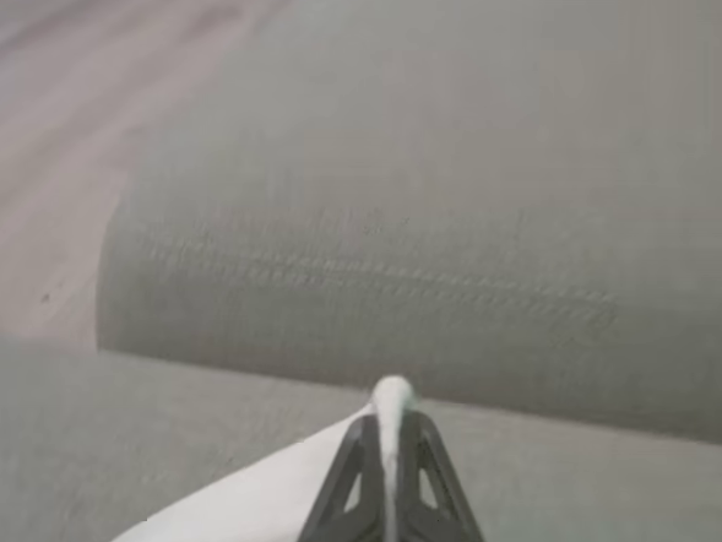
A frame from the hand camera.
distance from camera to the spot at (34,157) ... 1131 mm.
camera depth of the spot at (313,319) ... 314 mm.
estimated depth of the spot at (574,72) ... 413 mm.
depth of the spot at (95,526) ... 150 mm.
